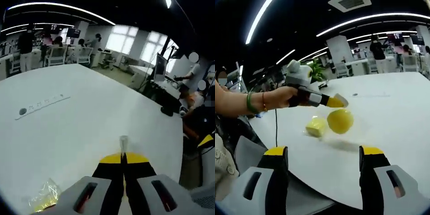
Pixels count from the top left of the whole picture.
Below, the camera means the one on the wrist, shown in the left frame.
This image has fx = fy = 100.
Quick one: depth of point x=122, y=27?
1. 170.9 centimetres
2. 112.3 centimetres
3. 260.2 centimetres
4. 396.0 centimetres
4.

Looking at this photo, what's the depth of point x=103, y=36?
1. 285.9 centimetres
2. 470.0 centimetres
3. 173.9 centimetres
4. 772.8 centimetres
2.

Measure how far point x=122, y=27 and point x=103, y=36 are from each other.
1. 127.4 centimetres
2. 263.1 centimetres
1.

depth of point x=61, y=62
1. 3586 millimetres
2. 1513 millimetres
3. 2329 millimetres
3.

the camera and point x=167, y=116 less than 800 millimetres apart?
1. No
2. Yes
2.

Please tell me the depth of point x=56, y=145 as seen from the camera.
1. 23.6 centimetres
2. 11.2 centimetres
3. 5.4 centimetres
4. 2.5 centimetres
1.

